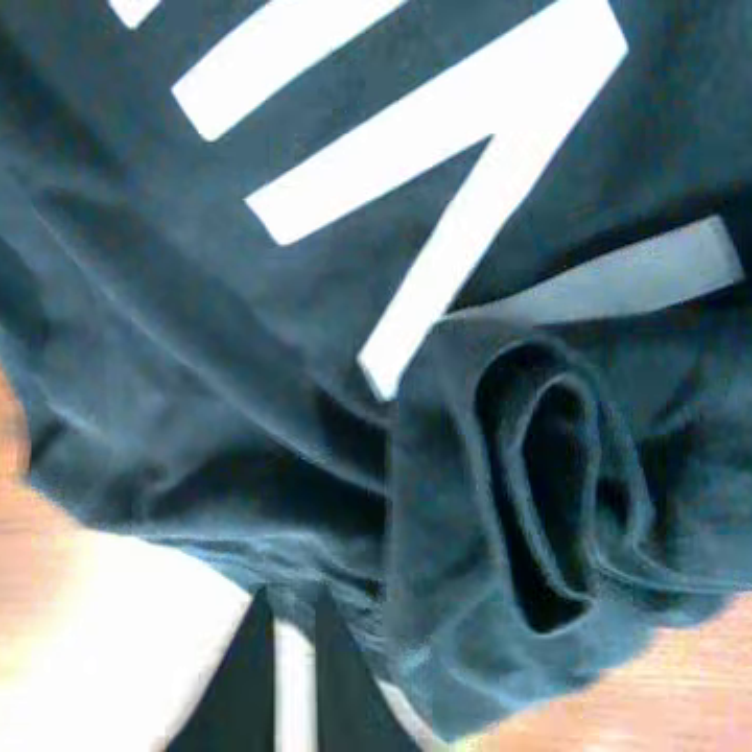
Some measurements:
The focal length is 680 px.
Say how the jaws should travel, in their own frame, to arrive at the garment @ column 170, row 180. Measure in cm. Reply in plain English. Seen from the gripper's frame, the fingertips reach the garment @ column 170, row 180 by moving 3.2 cm to the left, 4.2 cm up and 10.4 cm forward.
